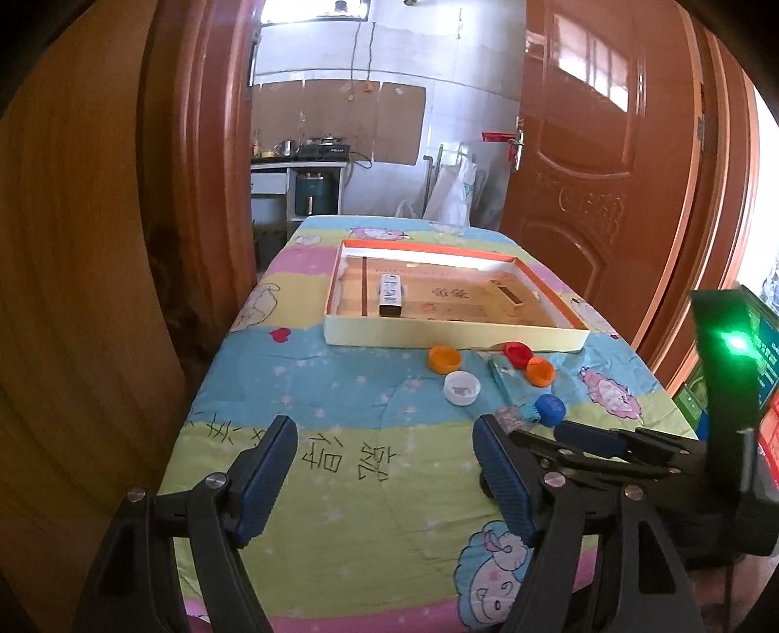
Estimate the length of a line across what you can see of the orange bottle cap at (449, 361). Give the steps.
Actual size ≈ 3.1 cm
Endpoints: (428, 358), (461, 363)
Size in the image = √((461 − 428)² + (363 − 358)²) = 33 px
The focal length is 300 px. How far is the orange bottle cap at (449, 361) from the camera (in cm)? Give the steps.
Depth = focal length × actual size ÷ size in the image = 300 × 3.1 ÷ 33 = 28.2 cm
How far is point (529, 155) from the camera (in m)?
0.898
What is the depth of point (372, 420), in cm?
21.3
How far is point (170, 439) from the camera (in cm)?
18.6
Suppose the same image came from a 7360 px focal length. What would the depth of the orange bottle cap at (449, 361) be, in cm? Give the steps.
Depth = focal length × actual size ÷ size in the image = 7360 × 3.1 ÷ 33 = 691.4 cm
